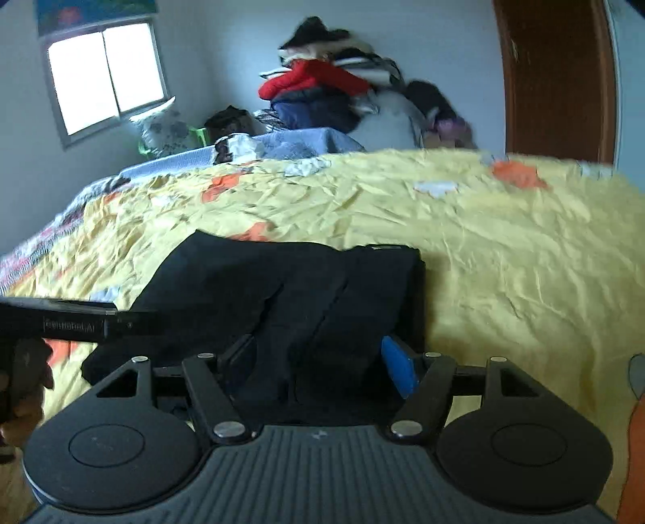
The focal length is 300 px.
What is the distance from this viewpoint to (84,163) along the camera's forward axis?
1.620 m

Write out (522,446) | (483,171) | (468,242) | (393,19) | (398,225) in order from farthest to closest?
(393,19)
(483,171)
(398,225)
(468,242)
(522,446)

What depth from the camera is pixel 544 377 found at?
138 mm

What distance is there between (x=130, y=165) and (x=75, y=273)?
2.037m

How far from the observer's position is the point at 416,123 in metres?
1.658

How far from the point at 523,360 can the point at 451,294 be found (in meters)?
0.082

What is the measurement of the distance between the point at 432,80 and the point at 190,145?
6.296 ft

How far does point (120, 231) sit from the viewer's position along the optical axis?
49.7 cm

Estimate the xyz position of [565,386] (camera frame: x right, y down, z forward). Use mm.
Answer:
(148, 69, 126)

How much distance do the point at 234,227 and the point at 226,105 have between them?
284.3 cm

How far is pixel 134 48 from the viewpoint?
1.709m

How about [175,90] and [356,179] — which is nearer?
[356,179]

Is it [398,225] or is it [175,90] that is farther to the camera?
[175,90]

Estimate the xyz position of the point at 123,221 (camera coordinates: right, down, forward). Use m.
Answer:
(-0.442, -0.112, 0.570)

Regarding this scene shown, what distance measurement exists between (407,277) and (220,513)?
18.7 centimetres

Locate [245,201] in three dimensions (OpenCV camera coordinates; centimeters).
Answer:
(-12.4, -11.7, 48.8)

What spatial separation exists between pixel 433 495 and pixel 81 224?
0.989 m

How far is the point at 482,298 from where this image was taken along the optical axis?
20.8 centimetres

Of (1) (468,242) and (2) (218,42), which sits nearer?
(1) (468,242)

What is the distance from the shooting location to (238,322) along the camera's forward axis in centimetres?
21.5

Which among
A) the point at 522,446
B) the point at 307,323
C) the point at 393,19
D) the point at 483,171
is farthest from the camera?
the point at 393,19

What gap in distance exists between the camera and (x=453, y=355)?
0.175 metres

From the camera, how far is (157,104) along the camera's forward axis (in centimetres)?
206.7
